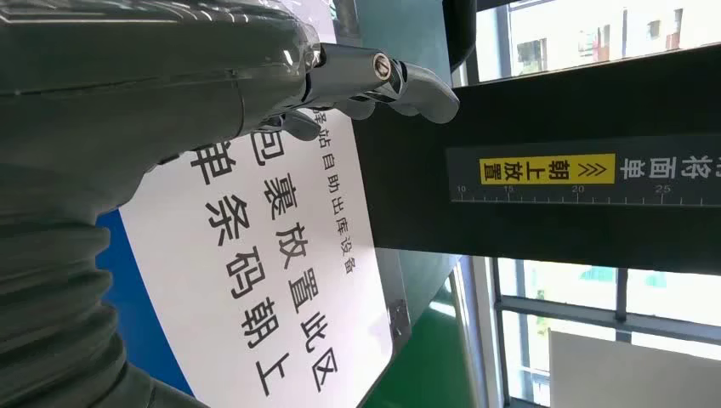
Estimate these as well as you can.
Less than 7 cm between the lens and the point at (132,338)?
No
Camera-to-point at (116,272) range in centimeters? A rough figure will do.
17 cm from the camera.
dist the point at (116,272) to the point at (132,338) in centimeters? A rough figure will do.
3 cm
